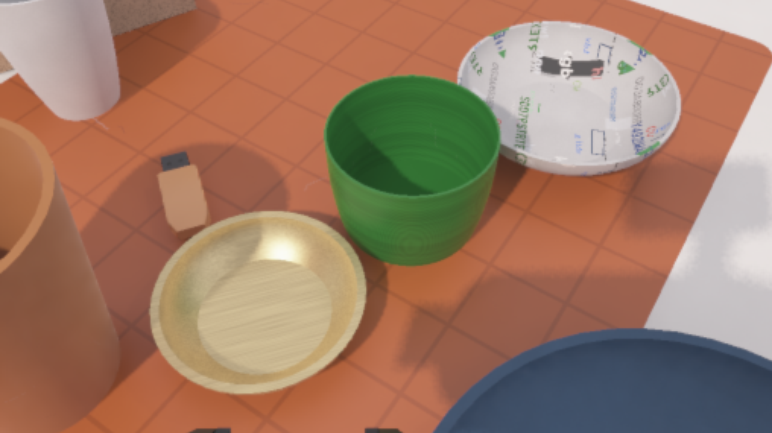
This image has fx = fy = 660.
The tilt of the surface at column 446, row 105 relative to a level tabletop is 88 deg.
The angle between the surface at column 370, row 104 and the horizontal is 89 deg.
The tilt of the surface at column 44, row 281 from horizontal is 83 deg.
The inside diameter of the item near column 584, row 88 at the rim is 98 mm.
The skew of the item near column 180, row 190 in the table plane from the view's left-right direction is 70 deg.
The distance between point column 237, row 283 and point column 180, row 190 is 55 mm.
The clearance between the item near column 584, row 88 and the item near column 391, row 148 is 6 mm.
